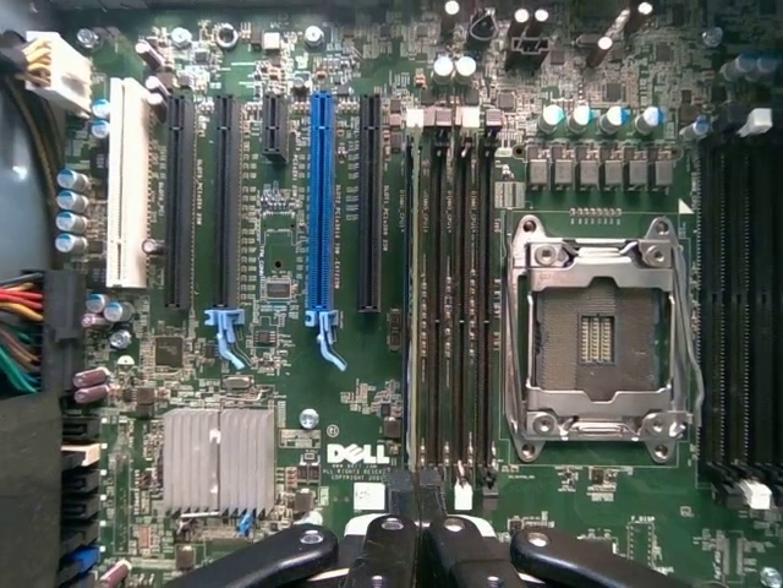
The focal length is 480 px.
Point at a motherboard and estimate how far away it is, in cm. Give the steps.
Pixel: (373, 241)
Edges: (88, 294), (712, 294)
Size in pixels = 712 - 88 = 624 px
Real size: about 26.7 cm
Depth = focal length * real size / size in pixels = 480 * 26.7 / 624 = 20.5 cm
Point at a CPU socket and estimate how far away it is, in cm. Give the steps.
Pixel: (593, 324)
Edges: (597, 239), (597, 440)
Size in pixels = 440 - 239 = 201 px
Real size: about 8.4 cm
Depth = focal length * real size / size in pixels = 480 * 8.4 / 201 = 20.1 cm
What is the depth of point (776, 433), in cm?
20.1
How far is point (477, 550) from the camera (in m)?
0.088
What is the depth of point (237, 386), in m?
0.207
